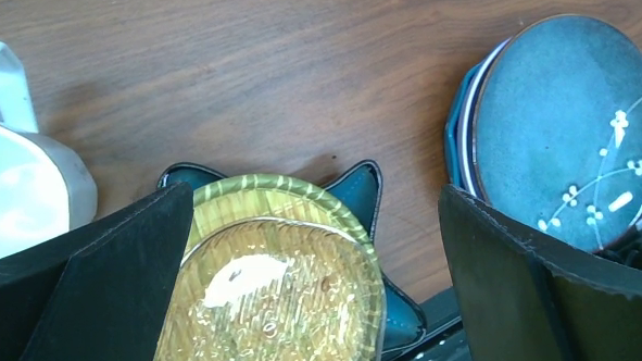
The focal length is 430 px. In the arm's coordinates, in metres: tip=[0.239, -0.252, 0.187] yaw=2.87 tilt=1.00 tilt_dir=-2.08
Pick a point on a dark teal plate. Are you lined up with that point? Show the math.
Dark teal plate: at (571, 121)
Spot straight below the gripper: (254, 184)
Offset right in the image ≈ 0.290 m
Offset up in the image ≈ 0.055 m
Image right, in the arm's axes = (cos(yaw), sin(yaw)) = (cos(2.87), sin(2.87)) = (-0.963, 0.268)
Image up, in the arm's axes = (-sin(yaw), cos(yaw)) = (-0.268, -0.963)
Move = offset right · image right + offset up · image up = 0.290 · (-0.963, 0.268) + 0.055 · (-0.268, -0.963) = (-0.294, 0.025) m
Target = tip + move = (0.239, -0.252) + (-0.294, 0.025) = (-0.055, -0.227) m
Distance to move = √((-0.294)² + 0.025²) = 0.295 m
Lined up (within 0.02 m)? 0.295 ≥ 0.02, so no
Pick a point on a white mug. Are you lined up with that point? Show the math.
White mug: at (40, 190)
Spot straight below the gripper: (254, 184)
Offset right in the image ≈ -0.123 m
Offset up in the image ≈ -0.005 m
Image right, in the arm's axes = (cos(yaw), sin(yaw)) = (cos(2.87), sin(2.87)) = (-0.963, 0.268)
Image up, in the arm's axes = (-sin(yaw), cos(yaw)) = (-0.268, -0.963)
Move = offset right · image right + offset up · image up = -0.123 · (-0.963, 0.268) + (-0.005) · (-0.268, -0.963) = (0.120, -0.028) m
Target = tip + move = (0.239, -0.252) + (0.120, -0.028) = (0.359, -0.280) m
Distance to move = √(0.120² + (-0.028)²) = 0.123 m
Lined up (within 0.02 m)? 0.123 ≥ 0.02, so no
